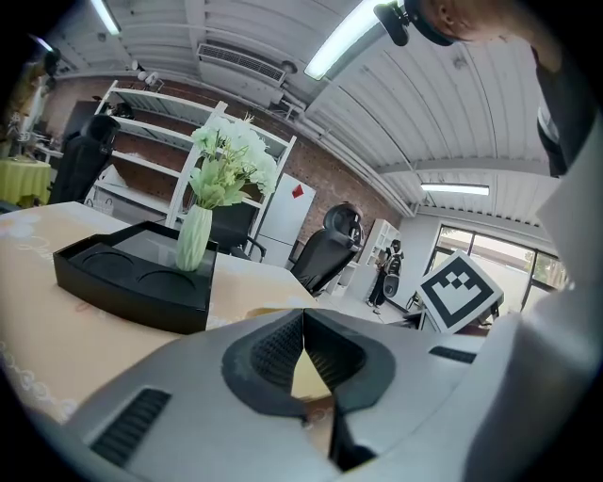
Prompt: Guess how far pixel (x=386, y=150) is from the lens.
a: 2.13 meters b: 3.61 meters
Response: a: 2.13 meters

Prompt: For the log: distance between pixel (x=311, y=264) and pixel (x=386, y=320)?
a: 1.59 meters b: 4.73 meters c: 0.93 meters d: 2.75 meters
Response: d: 2.75 meters

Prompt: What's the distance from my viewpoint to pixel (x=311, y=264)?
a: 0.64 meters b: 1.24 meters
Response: a: 0.64 meters

